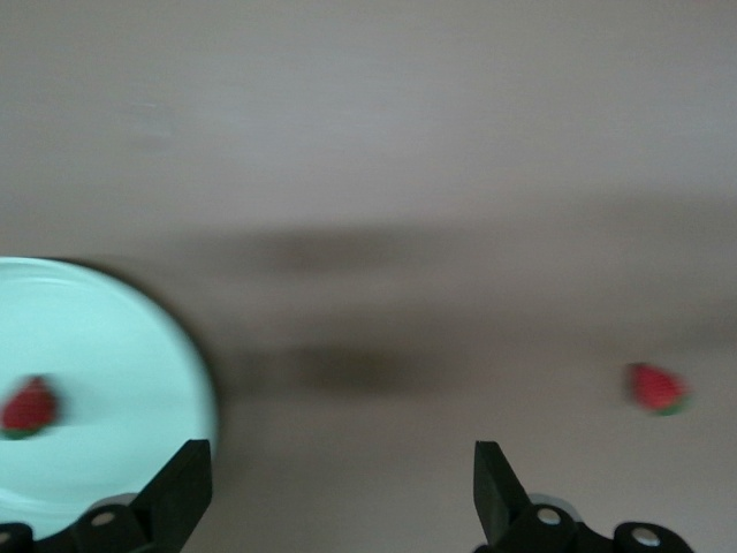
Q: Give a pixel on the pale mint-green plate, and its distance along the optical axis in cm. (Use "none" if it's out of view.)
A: [128, 380], 28.3 centimetres
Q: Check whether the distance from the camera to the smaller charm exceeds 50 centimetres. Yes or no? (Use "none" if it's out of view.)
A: none
